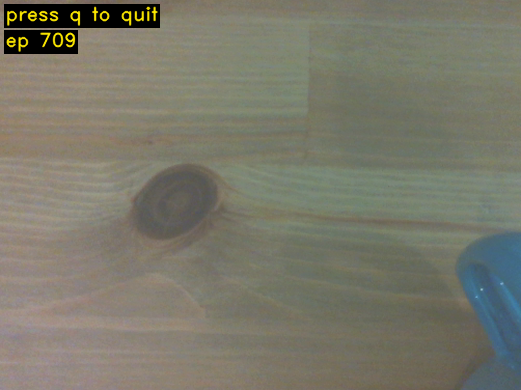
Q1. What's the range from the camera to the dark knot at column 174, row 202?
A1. It's 0.190m away.

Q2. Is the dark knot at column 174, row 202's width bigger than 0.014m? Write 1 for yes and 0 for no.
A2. 1

